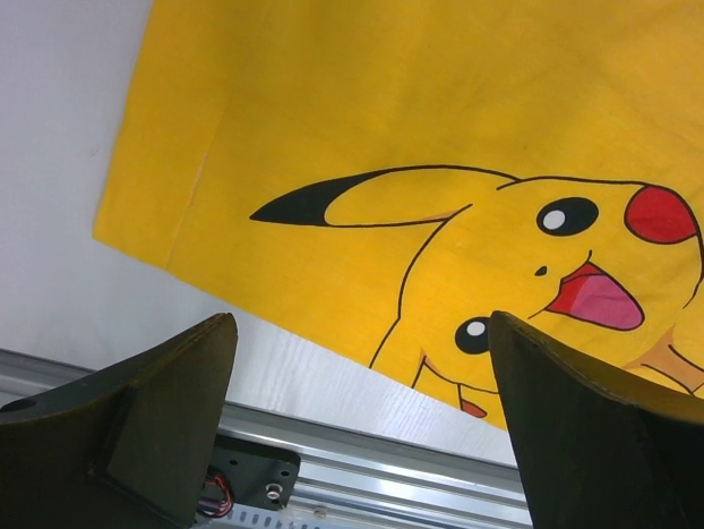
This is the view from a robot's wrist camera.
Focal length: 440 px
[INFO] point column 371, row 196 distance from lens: 22.2 centimetres.
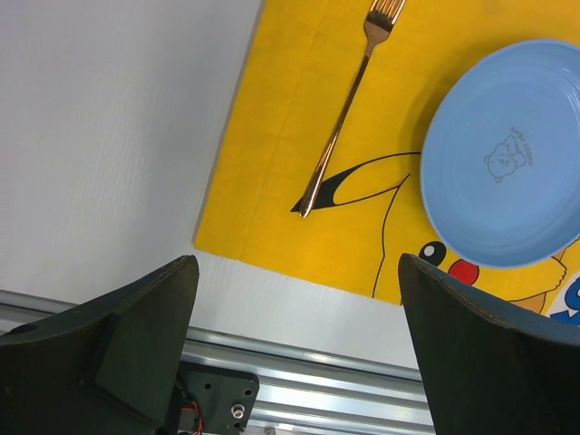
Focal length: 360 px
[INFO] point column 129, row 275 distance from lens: 30.5 centimetres.
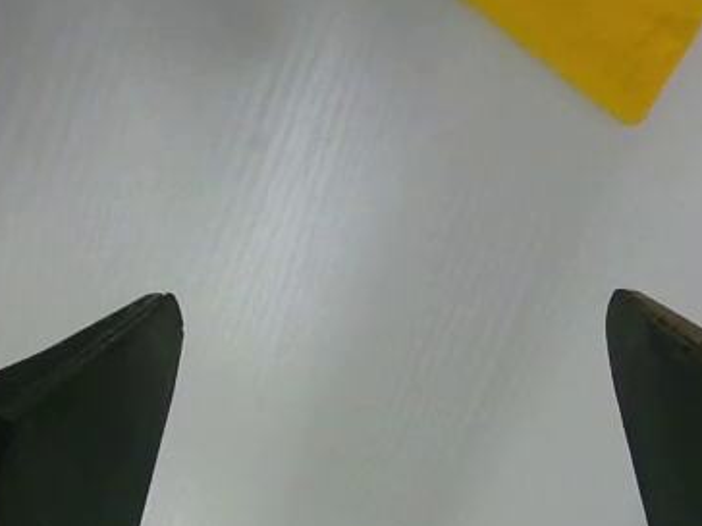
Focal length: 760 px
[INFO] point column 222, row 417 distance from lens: 26.0 centimetres.
